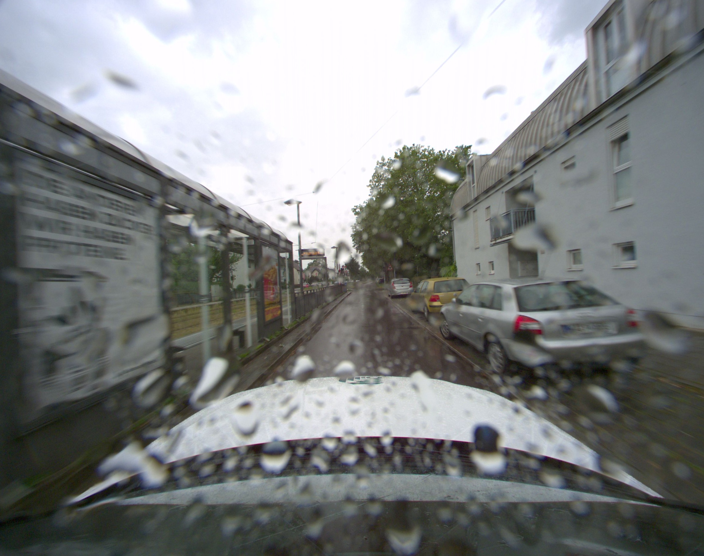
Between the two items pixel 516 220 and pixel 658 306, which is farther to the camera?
pixel 516 220

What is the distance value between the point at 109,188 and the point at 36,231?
42719 mm

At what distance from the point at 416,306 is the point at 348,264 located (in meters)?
44.8

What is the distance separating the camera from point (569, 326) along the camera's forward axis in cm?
327

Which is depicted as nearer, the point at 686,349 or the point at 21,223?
the point at 686,349

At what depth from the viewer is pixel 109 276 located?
2623 cm

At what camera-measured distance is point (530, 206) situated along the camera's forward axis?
40.7 feet

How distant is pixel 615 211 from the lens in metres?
7.09

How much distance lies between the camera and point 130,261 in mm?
26739

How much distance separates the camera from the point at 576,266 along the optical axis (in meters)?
8.61

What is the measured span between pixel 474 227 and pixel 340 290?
12.8 metres

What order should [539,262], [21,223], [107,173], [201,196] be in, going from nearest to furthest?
[107,173]
[201,196]
[539,262]
[21,223]

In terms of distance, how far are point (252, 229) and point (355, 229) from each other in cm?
5319

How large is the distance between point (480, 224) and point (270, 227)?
1259 centimetres

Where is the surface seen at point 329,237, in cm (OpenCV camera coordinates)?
(-507, -718, 4904)

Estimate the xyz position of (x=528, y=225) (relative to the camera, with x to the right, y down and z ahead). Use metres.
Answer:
(6.82, -1.99, 10.48)

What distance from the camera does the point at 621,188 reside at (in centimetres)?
711

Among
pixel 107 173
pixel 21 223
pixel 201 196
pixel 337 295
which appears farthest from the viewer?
pixel 21 223

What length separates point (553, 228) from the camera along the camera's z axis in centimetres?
941

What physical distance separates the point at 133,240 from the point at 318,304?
26887mm

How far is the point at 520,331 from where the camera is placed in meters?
3.32

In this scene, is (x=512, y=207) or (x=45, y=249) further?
(x=45, y=249)

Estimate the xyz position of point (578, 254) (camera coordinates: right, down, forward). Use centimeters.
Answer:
(724, -70, 861)
